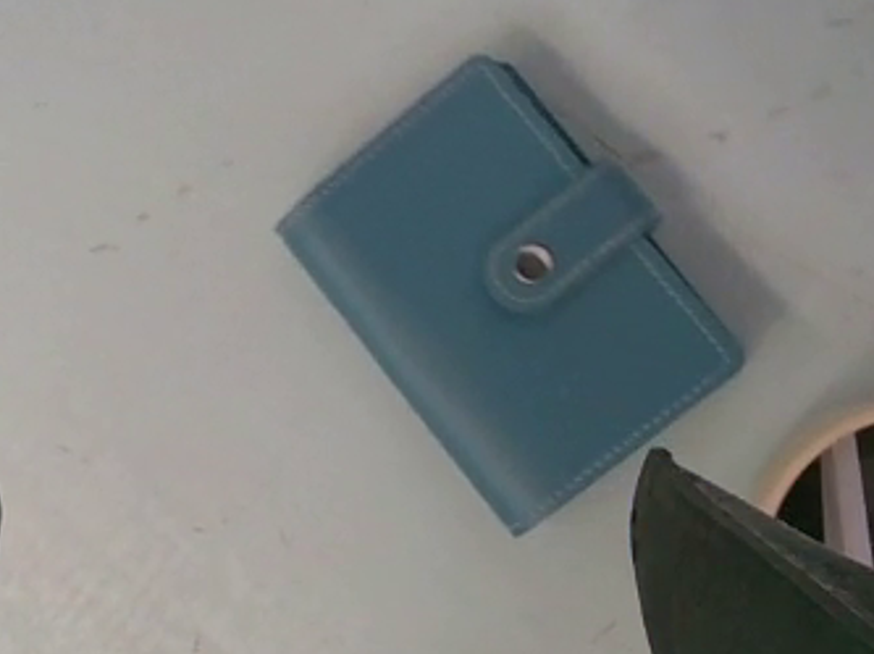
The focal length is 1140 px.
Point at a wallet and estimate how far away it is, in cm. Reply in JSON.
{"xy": [471, 237], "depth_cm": 28.6}
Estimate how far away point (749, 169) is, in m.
0.290
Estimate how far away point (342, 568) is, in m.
0.320
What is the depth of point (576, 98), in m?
0.300
